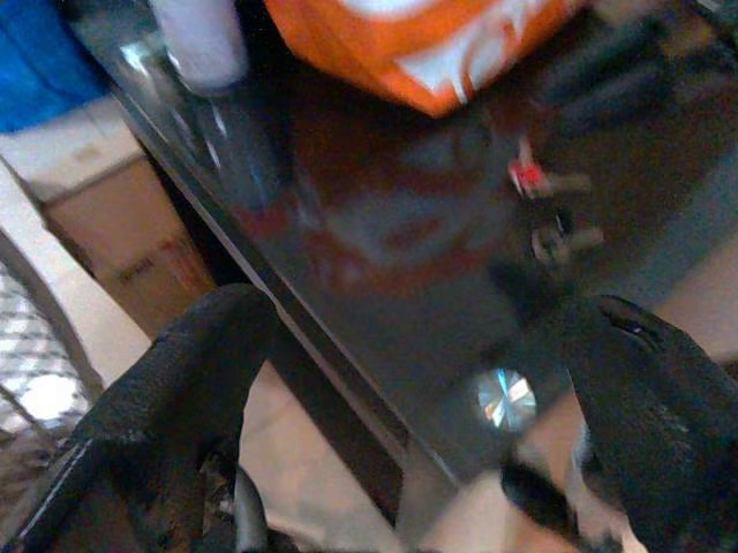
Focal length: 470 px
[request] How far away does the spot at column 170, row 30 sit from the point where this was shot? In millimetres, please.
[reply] 364 millimetres
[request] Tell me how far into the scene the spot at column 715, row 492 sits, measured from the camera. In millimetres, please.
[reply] 61 millimetres
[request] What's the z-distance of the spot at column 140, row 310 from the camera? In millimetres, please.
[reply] 960 millimetres
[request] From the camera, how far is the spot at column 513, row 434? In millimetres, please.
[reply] 251 millimetres
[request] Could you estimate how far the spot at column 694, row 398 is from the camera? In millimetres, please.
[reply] 65 millimetres
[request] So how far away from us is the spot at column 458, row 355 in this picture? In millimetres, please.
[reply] 277 millimetres
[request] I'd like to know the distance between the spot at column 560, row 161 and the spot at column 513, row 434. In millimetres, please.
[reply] 208 millimetres
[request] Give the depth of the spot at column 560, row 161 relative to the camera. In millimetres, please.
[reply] 347 millimetres
